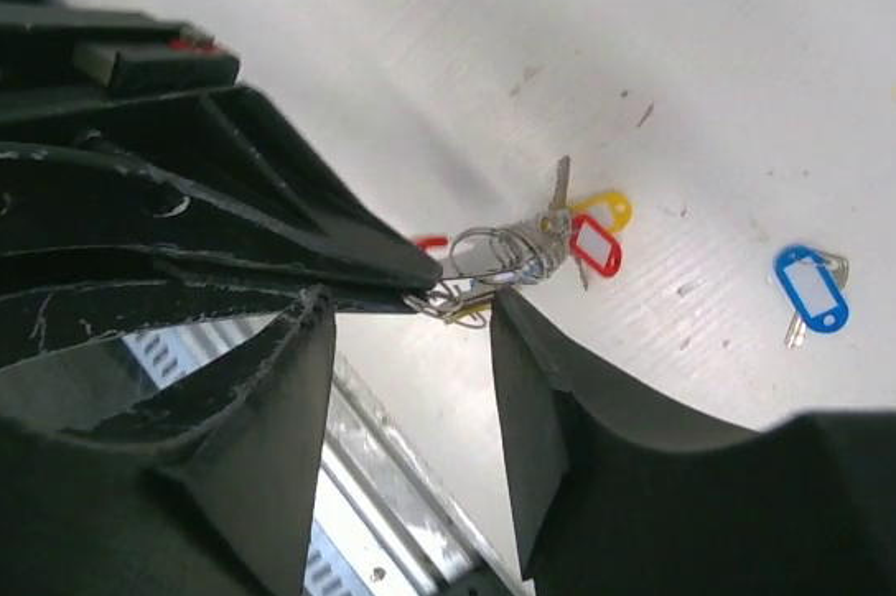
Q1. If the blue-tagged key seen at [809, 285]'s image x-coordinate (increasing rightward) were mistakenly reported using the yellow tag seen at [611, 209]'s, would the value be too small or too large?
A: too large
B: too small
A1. B: too small

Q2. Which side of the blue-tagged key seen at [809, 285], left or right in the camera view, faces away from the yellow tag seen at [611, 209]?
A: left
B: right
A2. B: right

